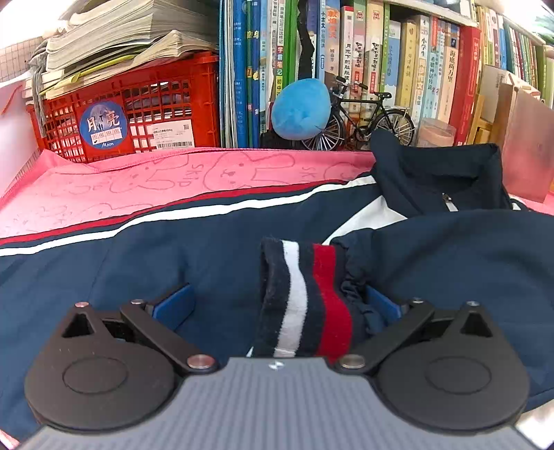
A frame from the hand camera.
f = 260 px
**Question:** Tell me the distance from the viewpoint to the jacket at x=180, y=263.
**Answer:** approximately 16.7 cm

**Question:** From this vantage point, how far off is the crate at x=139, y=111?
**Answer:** approximately 28.5 cm

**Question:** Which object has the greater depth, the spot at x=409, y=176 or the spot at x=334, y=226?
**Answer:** the spot at x=409, y=176

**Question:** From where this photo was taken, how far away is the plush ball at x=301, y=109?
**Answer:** approximately 27.1 cm

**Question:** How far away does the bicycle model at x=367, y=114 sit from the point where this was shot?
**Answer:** approximately 32.0 cm

